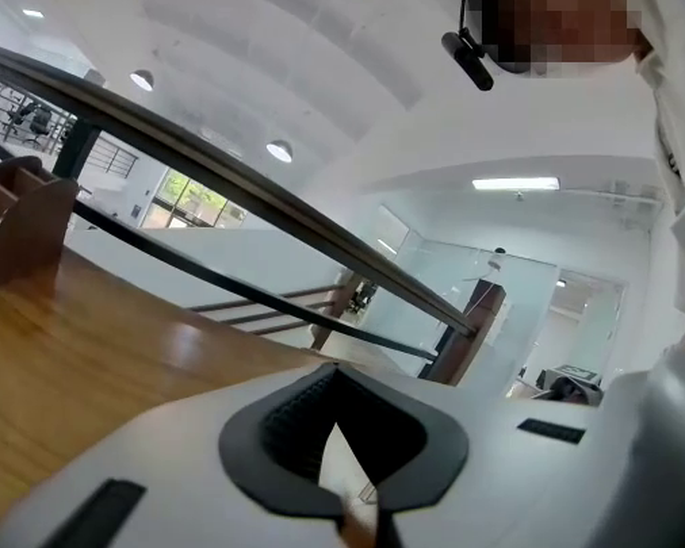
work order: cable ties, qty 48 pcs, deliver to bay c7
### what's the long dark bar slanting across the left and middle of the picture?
it's the handrail of a railing.

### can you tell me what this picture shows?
it's a tilted wide-angle view inside a bright white building, with a gripper up front, a wooden surface, railings, glass panels and part of a person with a blurred face at the top.

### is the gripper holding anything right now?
it doesn't look like it's holding anything, there's just an open gap between the black jaws.

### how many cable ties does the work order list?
it lists 48 pcs of cable ties.

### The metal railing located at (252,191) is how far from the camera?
35.9 cm

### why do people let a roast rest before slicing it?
resting helps the meat hold onto its juices so less runs out when you cut it.

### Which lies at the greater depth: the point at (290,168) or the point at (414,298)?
the point at (290,168)

